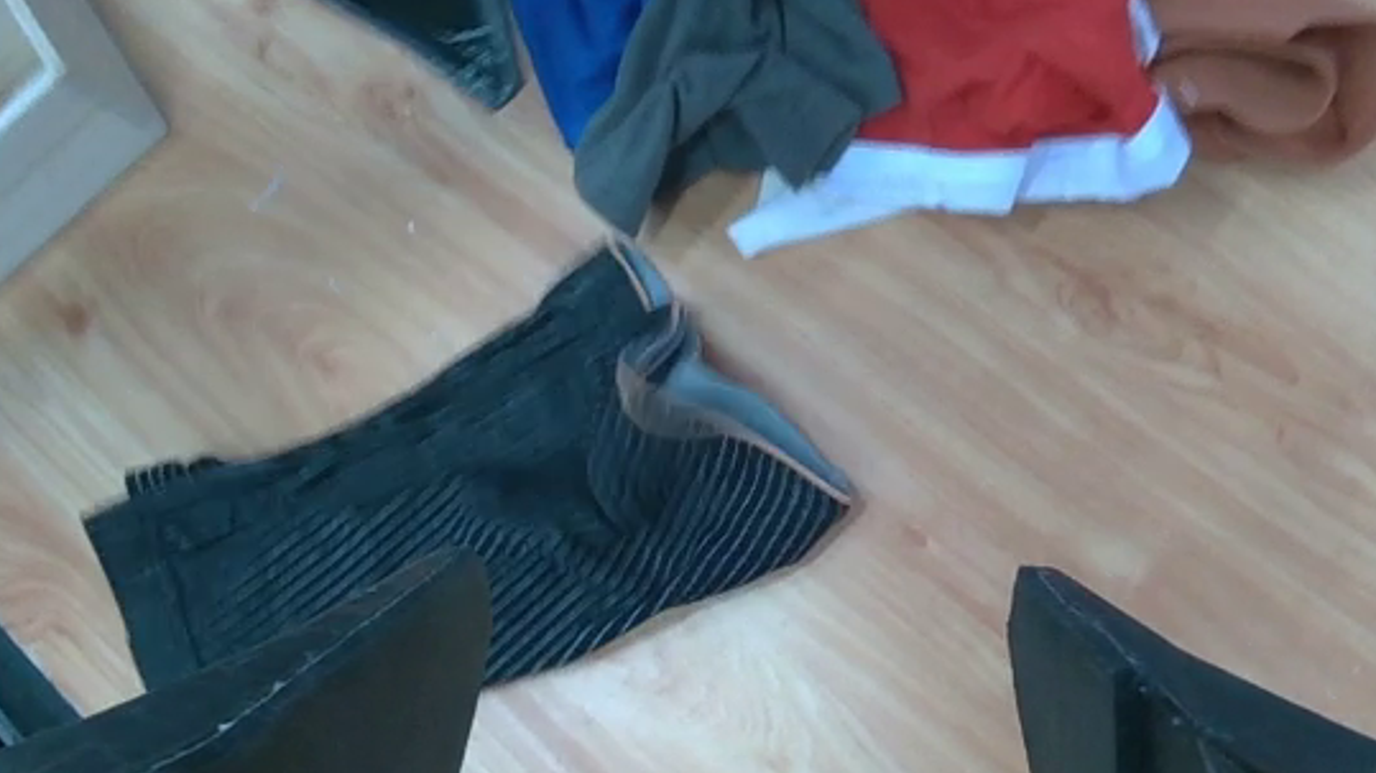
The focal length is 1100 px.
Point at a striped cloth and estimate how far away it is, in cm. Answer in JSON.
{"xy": [585, 460], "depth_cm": 39.5}
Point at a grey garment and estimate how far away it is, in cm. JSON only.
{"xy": [756, 72], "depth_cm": 35.6}
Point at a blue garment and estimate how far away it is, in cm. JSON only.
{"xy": [578, 34], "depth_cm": 41.7}
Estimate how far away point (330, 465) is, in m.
0.414
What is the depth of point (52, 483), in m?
0.457
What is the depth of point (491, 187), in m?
0.433
